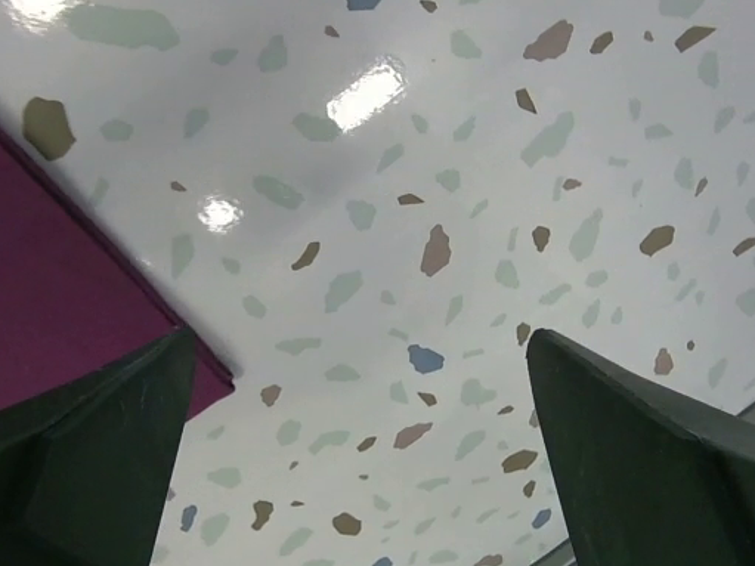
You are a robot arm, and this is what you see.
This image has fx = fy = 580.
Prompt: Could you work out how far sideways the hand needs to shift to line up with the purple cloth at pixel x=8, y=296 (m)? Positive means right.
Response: -0.120

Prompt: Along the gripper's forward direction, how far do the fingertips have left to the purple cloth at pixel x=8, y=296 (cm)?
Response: 3.7

